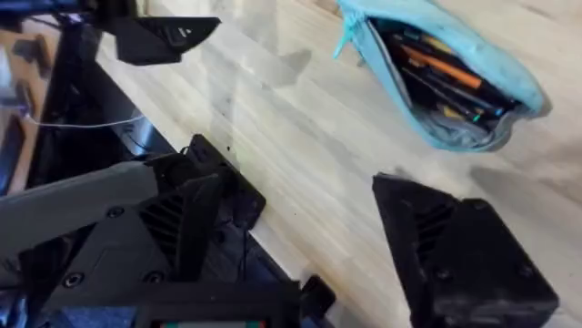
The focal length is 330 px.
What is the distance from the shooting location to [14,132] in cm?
138.8

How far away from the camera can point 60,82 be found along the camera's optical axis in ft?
3.888

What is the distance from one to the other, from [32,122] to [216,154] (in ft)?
3.775

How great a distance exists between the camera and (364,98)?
430 mm

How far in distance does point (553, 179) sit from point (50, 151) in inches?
95.38

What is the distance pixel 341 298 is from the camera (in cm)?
46.2

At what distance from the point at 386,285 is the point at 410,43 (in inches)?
11.52

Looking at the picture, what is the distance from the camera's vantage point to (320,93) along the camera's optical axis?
46.7 centimetres

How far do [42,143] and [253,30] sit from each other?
1.242 metres

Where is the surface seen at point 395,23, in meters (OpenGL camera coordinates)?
(0.108, 0.146, -0.358)

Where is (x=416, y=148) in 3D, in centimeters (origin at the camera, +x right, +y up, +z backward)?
(14.4, 1.3, -39.4)

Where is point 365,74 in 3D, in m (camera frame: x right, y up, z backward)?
(0.090, 0.109, -0.428)

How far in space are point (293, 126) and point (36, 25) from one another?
1.233 meters

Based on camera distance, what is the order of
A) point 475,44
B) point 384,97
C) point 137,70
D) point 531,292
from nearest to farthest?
1. point 531,292
2. point 475,44
3. point 384,97
4. point 137,70

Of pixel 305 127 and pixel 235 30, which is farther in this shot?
pixel 235 30

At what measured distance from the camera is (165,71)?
2.226ft

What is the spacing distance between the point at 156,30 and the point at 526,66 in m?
0.369

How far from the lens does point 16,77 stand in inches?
52.39

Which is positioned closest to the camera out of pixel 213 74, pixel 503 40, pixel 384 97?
pixel 503 40

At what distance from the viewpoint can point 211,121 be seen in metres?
0.602

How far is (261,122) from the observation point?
1.746ft

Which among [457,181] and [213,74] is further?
[213,74]
